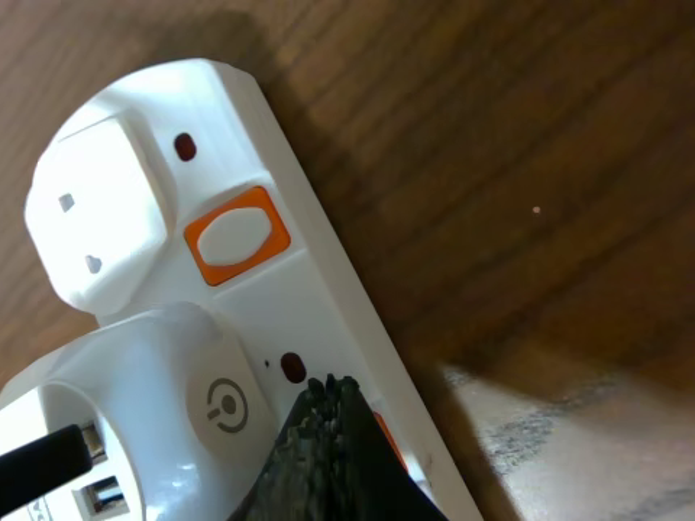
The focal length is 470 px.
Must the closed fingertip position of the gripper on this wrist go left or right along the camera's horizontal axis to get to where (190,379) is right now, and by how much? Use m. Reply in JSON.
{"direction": "left", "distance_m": 0.019}

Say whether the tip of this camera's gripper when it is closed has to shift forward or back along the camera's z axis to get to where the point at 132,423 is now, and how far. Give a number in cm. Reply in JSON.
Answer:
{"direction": "back", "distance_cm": 2.1}

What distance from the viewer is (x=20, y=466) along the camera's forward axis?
0.215ft

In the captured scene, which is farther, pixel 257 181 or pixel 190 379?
pixel 257 181

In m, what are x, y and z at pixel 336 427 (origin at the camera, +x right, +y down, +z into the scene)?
(-0.002, 0.028, 0.080)

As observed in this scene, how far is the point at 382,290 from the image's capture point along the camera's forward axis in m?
0.115

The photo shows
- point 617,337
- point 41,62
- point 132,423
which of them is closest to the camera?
point 132,423

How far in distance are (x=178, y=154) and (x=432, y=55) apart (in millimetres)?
60

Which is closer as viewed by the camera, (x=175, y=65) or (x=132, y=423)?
(x=132, y=423)

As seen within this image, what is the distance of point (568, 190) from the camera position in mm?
97

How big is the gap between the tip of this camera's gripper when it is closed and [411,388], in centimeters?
2.8

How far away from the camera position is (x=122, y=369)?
7.6 cm

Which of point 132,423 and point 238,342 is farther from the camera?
point 238,342

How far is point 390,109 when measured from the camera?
109 mm

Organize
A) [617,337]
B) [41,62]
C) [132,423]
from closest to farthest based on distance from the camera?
[132,423], [617,337], [41,62]

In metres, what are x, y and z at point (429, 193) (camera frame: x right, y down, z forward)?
(0.018, -0.015, 0.108)

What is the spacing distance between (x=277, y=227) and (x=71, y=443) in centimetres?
5.5

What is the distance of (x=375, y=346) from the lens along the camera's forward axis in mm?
106

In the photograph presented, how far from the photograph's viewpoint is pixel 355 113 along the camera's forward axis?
0.112m

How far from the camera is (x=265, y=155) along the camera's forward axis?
0.104 metres

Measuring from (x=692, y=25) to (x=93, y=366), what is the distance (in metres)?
0.120

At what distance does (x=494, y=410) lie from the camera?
0.108m

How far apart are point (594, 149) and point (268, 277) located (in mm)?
70

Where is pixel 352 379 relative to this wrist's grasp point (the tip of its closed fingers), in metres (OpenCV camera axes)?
(0.008, -0.010, 0.001)

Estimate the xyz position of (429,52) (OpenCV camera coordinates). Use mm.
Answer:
(18, -45, 104)

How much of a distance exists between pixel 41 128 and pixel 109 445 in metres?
0.136

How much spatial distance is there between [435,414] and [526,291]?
0.120 ft
